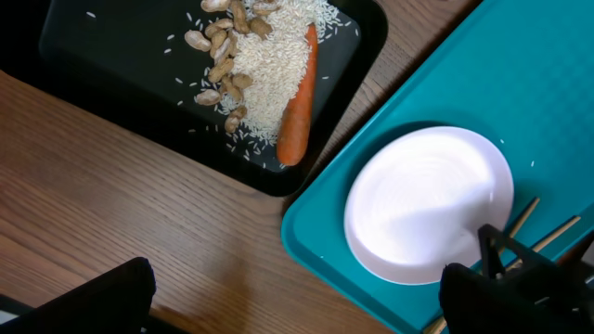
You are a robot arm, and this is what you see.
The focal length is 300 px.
What left/right and up/down correction puts the black tray seen at (91,59) dead ahead of the jaws, in mm? Just the number. Use signs: + is left and down.
Answer:
182, -42
Is the gripper lined up with the carrot seen at (293,134) to within 10 mm? Return a boolean.
Answer:
False
Say how far the tool tip is from the teal tray seen at (502,83). In mm, please. Just the number.
Answer:
321
Sideways, where's the plate seen at (432,190) compared to the fingertips, in mm? Just the number. Count left as positive.
Answer:
-148
